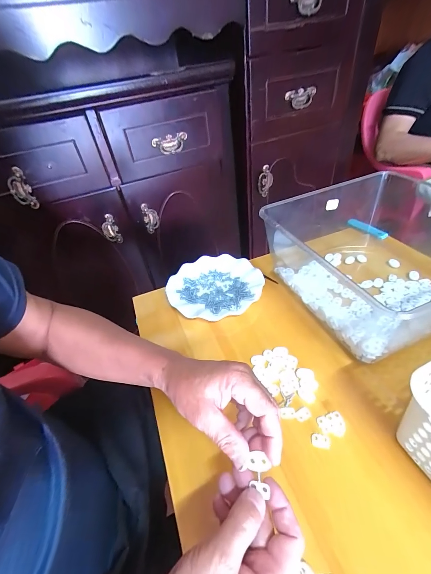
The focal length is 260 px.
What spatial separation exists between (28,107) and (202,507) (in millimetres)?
715

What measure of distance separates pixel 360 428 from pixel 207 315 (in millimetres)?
272

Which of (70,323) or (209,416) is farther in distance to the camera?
(70,323)

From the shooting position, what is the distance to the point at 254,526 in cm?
21.2

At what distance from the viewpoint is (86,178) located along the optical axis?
25.28 inches

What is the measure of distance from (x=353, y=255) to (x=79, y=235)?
66.6cm

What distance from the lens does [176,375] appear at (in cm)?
27.5

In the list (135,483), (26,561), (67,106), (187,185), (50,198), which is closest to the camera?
(26,561)

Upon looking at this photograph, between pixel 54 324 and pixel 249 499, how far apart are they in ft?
0.997

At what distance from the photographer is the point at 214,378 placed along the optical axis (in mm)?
258

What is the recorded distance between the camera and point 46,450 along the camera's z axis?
0.874 ft

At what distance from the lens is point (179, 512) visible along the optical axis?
11.07 inches

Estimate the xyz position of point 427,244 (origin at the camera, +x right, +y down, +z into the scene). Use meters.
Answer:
(0.662, -0.133, 0.826)

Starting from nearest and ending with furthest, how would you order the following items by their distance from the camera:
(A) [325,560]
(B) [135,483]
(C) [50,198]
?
(A) [325,560] < (B) [135,483] < (C) [50,198]

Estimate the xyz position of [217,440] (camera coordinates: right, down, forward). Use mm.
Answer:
(2, 143, 245)

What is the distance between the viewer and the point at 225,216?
0.821 metres

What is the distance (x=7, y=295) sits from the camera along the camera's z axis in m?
0.287

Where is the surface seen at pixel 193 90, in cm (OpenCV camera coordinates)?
(-5.0, -45.1, 60.7)

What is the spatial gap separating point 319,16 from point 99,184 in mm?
652

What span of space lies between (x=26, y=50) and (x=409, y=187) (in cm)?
124.1

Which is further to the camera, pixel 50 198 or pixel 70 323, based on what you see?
pixel 50 198

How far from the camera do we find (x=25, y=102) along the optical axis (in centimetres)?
50.2

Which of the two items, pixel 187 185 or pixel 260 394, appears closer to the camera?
pixel 260 394
